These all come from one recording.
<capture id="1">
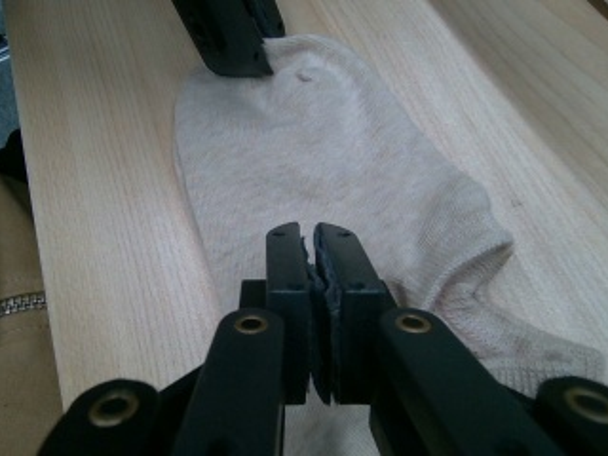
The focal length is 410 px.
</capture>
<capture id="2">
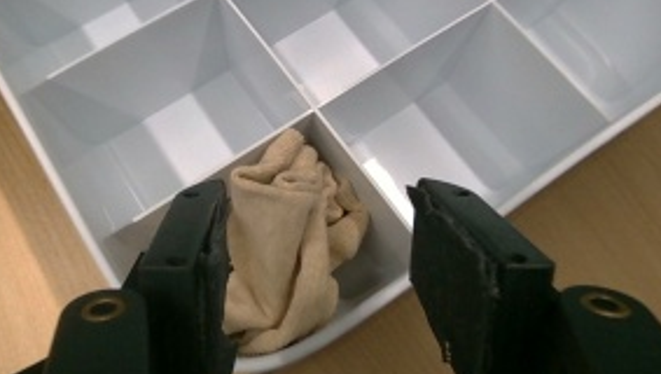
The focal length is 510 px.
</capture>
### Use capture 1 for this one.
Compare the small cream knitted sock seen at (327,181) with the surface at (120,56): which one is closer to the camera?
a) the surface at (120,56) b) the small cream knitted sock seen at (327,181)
b

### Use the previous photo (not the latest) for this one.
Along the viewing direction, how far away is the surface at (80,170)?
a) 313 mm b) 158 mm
b

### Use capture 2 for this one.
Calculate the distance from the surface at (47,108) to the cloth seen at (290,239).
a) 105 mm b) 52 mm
a

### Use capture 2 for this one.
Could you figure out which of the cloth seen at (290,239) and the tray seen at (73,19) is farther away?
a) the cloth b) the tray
b

